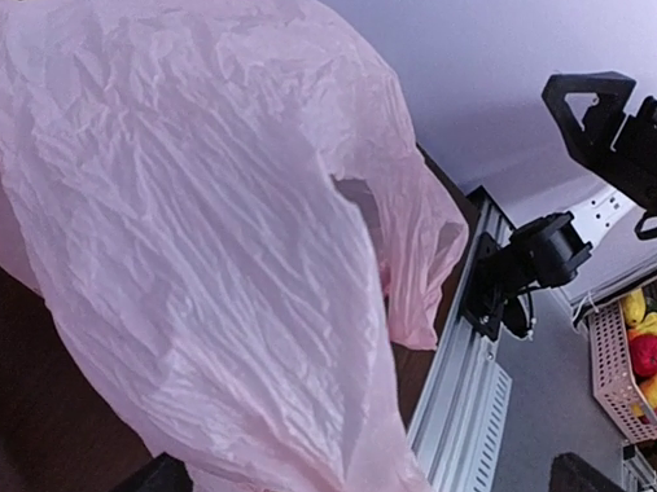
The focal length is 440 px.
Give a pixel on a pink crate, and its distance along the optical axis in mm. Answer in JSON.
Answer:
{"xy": [626, 376], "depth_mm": 588}

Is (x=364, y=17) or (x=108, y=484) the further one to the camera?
(x=364, y=17)

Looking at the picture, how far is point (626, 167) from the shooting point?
0.214m

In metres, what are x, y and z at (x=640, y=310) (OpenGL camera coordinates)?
(0.600, -0.122, -0.685)

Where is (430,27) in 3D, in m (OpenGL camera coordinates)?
(0.160, 0.356, -0.636)

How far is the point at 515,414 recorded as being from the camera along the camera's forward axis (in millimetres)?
474

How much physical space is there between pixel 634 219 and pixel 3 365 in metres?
0.851

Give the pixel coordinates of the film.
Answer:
(200, 220)

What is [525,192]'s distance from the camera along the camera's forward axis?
2.318ft

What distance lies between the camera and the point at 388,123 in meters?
0.258

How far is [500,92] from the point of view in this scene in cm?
64.1

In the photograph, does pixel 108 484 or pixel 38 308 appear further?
pixel 38 308

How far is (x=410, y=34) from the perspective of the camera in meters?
0.656

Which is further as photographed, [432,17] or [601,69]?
[432,17]

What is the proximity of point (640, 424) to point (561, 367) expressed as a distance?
0.740 feet

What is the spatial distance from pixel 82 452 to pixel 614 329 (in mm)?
830

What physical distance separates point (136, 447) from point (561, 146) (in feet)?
2.326

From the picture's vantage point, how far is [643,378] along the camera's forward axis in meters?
0.598

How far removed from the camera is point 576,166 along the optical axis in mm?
643
